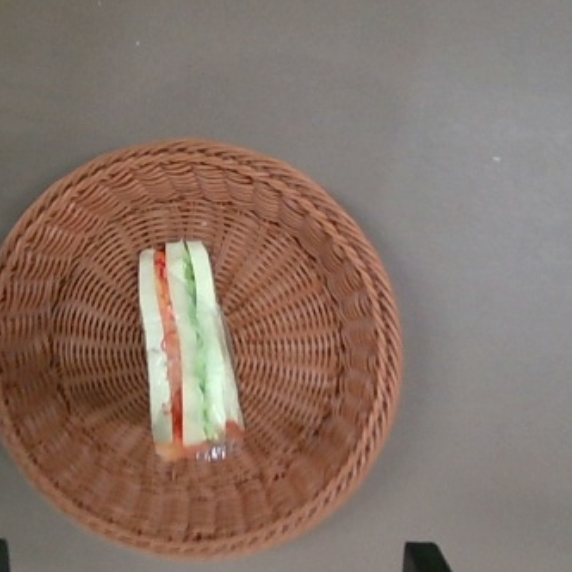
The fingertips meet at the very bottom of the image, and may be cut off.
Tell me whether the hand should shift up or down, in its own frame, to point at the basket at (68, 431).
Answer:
down
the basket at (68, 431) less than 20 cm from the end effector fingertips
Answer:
nope
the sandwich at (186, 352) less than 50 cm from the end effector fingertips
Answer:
yep
